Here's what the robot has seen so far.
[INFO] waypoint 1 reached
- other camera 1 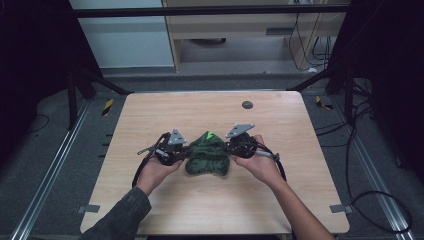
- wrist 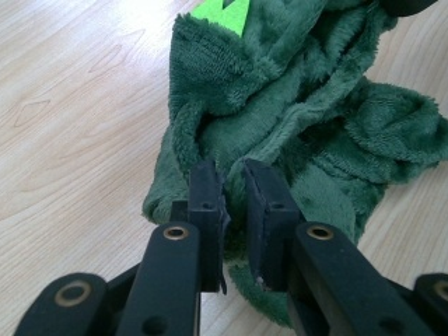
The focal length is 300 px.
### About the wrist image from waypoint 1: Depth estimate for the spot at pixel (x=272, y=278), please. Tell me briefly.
Around 8.0 centimeters.

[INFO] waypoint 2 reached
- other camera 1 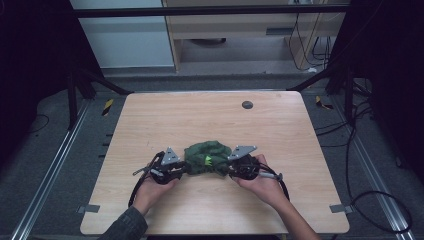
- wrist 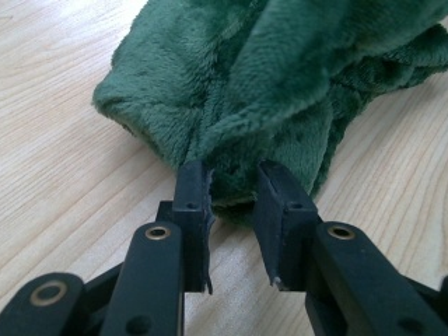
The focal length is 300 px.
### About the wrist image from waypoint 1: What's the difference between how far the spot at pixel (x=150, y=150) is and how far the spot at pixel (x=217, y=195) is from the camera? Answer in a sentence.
It's 11.5 centimeters farther away.

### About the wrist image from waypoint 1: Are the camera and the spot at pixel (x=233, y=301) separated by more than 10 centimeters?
Yes.

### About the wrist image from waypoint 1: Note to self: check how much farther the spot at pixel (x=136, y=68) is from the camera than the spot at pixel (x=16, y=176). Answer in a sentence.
Depth difference is 4.4 centimeters.

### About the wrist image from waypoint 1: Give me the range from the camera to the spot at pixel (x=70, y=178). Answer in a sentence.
I'd estimate 18.9 centimeters.

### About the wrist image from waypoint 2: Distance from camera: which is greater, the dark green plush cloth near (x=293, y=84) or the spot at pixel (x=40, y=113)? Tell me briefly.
The spot at pixel (x=40, y=113), by depth.

